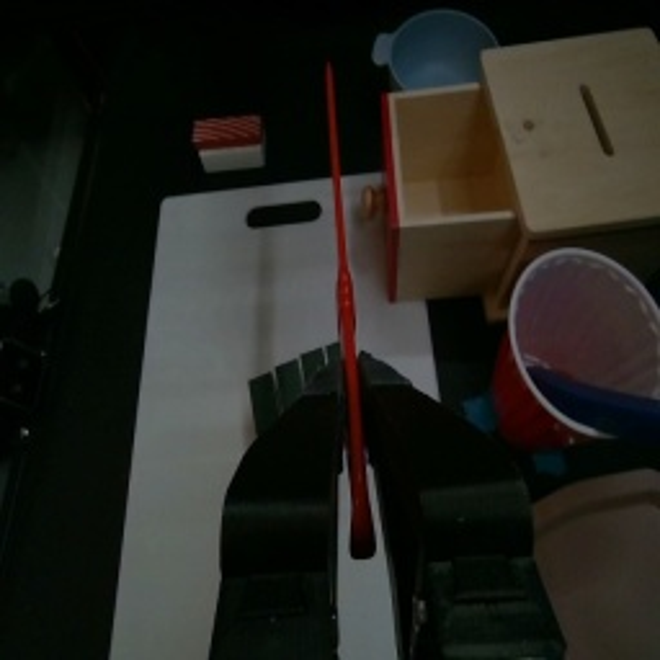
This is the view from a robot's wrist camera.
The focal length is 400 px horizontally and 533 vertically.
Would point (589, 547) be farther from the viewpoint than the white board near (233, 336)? nope
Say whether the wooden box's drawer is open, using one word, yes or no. Yes
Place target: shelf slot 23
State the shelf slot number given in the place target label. Slot 23
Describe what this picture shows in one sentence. A black gripper holds a thin red utensil above a white cutting board, with a wooden box with an open drawer, a red cup, a blue bowl and a small red and white block nearby.
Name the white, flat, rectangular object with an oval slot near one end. It is a cutting board.
